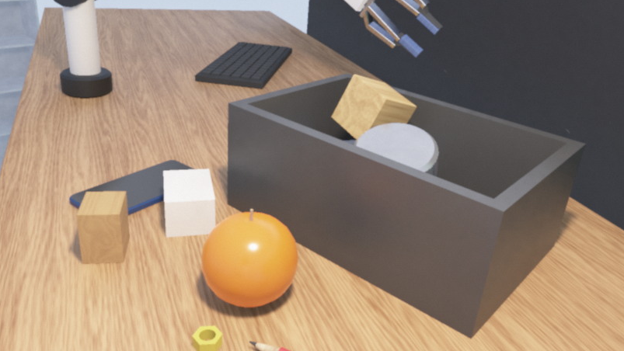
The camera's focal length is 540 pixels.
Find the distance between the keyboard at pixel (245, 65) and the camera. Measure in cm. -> About 108.7 cm.
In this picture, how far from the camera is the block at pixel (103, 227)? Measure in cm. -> I'd say 48.5 cm.
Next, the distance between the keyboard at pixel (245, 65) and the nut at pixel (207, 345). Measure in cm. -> Roughly 76.6 cm.
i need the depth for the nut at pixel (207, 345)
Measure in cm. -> About 40.6 cm from the camera.
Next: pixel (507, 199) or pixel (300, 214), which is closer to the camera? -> Going with pixel (507, 199).
